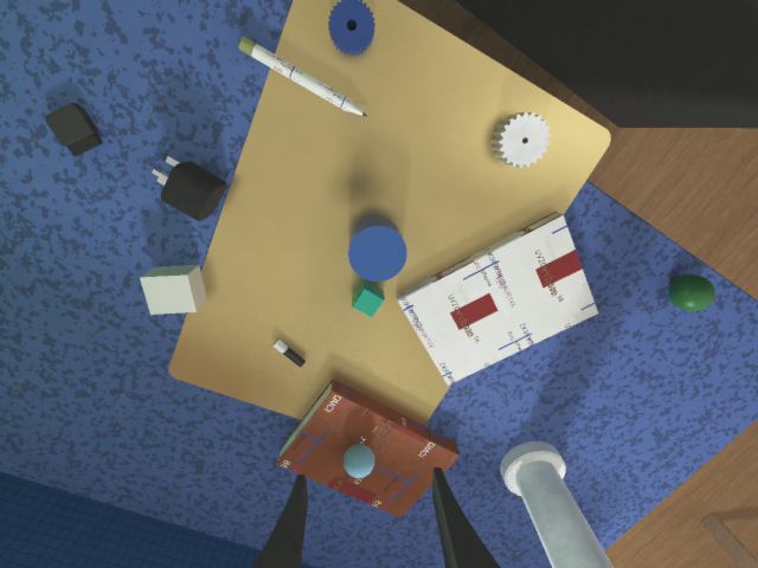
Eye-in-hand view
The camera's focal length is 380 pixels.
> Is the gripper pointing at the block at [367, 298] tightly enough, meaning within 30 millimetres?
Nope
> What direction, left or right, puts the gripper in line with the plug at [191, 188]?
Should be left.
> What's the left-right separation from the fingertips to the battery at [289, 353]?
From here, 9.0 centimetres to the left.
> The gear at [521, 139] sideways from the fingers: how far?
I'd say 15.5 centimetres to the right.
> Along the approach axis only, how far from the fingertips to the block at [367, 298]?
28.5 centimetres or so.
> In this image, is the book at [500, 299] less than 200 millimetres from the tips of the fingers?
Nope
